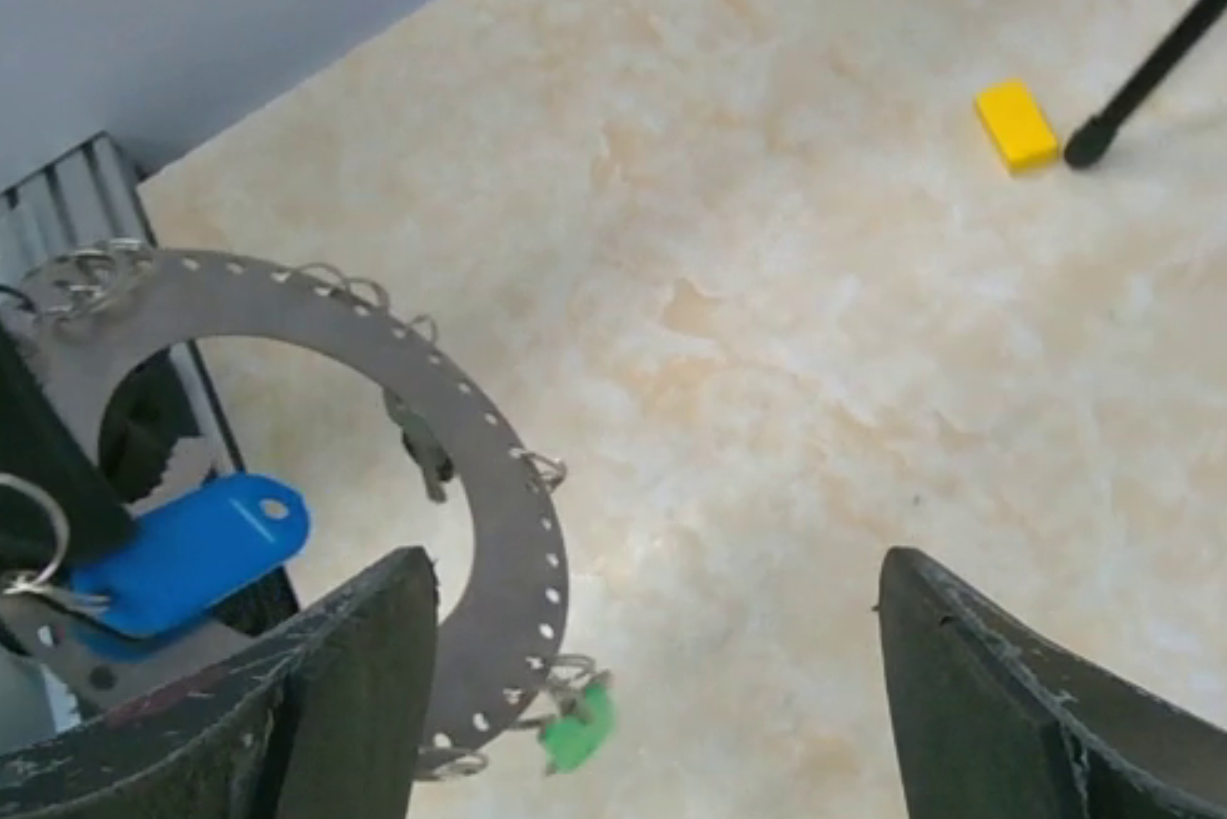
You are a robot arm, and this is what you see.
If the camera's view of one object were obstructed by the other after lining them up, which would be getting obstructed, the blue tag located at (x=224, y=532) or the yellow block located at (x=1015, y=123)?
the yellow block
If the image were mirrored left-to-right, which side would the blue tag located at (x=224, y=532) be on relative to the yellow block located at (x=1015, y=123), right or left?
right
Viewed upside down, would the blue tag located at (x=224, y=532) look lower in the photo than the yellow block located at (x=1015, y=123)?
no
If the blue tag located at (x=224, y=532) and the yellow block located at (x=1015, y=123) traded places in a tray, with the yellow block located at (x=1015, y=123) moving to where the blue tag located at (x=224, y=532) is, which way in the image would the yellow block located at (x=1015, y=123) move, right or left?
left
